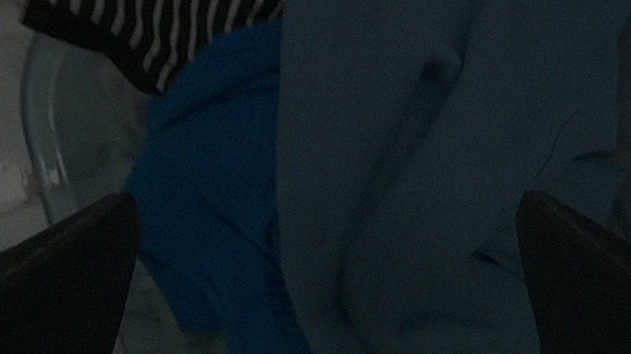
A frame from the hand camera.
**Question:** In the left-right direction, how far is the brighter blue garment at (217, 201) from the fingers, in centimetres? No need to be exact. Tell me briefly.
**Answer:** Something like 5 cm left.

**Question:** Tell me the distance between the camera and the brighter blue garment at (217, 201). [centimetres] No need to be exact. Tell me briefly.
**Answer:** Depth: 31 cm.

